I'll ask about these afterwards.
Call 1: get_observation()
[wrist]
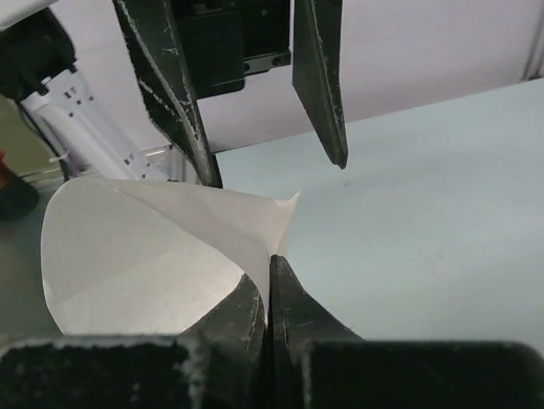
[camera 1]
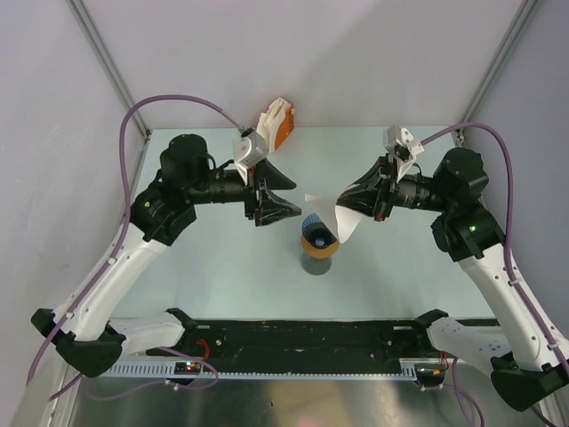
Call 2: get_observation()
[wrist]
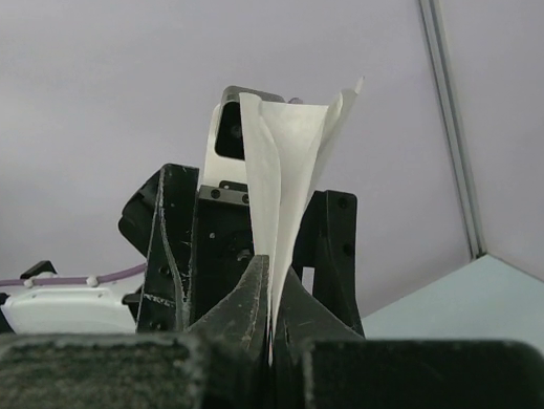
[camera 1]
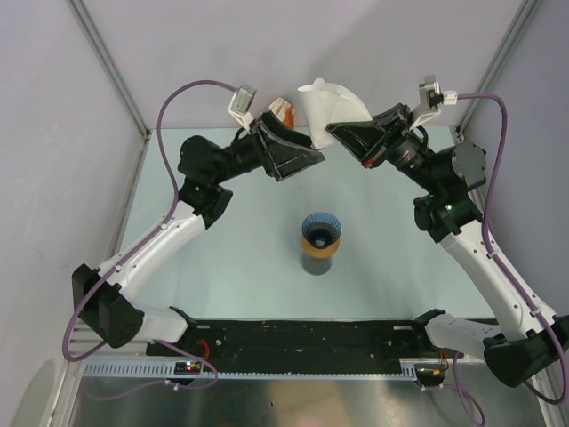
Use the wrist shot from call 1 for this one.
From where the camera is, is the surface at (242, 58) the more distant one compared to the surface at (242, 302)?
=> Yes
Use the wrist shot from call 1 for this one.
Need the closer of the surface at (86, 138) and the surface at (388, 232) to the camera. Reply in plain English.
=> Should be the surface at (86, 138).
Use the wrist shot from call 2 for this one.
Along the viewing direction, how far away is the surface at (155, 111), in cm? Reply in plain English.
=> Estimated at 73.6 centimetres.
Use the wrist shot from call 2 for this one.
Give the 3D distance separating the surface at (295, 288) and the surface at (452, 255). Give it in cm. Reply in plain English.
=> Around 99.6 centimetres.
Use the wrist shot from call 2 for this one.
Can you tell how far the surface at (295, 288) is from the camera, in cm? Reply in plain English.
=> Close to 10.5 centimetres.
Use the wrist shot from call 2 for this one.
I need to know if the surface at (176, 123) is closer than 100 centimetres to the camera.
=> Yes
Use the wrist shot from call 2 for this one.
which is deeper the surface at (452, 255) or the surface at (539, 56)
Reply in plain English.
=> Farther: the surface at (452, 255)
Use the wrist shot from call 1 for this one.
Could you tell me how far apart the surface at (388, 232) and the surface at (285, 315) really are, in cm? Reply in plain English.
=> approx 59.3 centimetres
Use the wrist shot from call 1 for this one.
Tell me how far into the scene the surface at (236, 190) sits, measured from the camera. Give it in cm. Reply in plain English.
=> Maybe 78.4 centimetres.
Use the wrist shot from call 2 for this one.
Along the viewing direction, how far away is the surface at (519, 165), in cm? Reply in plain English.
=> That's 76.1 centimetres.
